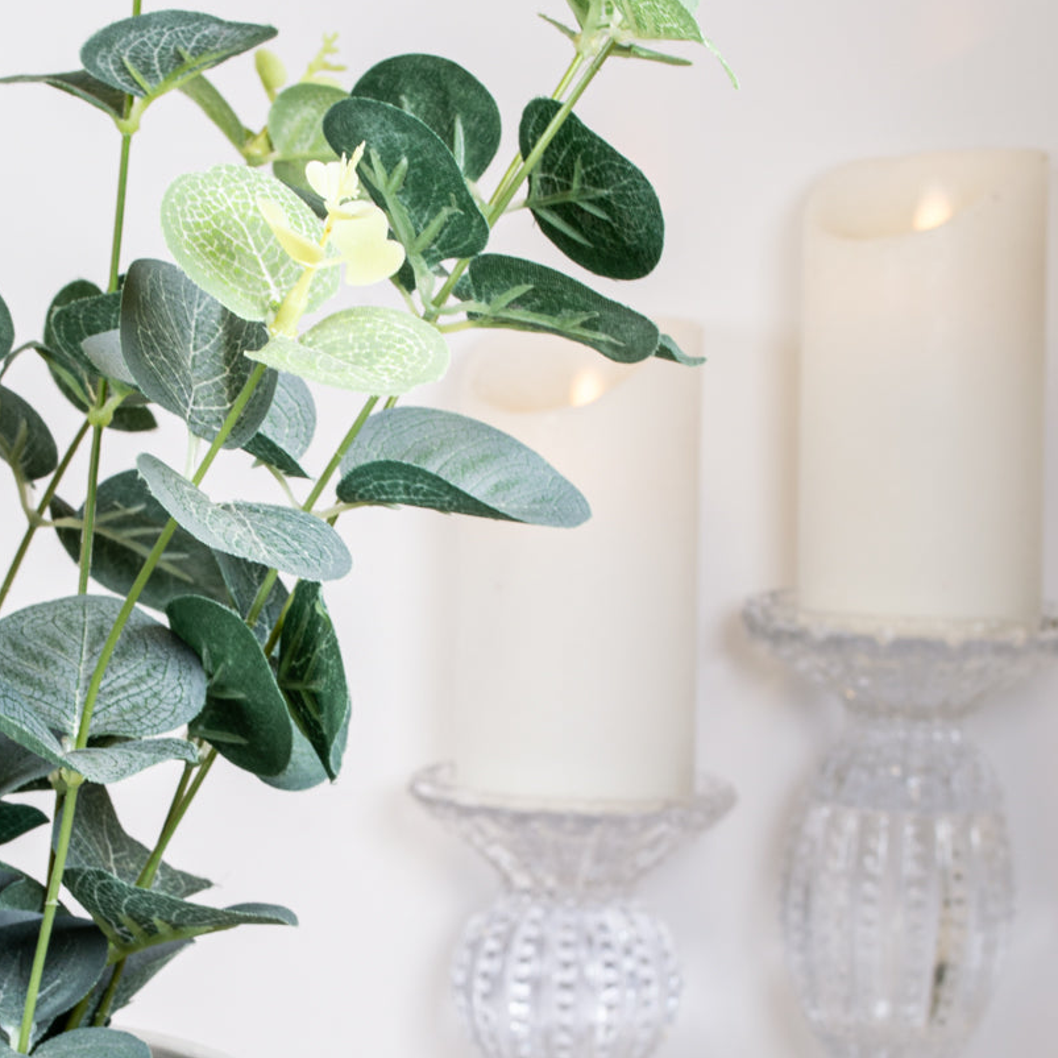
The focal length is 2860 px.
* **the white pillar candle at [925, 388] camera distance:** 94.8 centimetres
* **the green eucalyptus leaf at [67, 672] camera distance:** 55.9 centimetres
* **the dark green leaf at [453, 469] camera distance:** 56.9 centimetres
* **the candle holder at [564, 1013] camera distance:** 95.4 centimetres
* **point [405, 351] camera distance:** 51.7 centimetres
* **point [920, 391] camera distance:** 94.9 centimetres
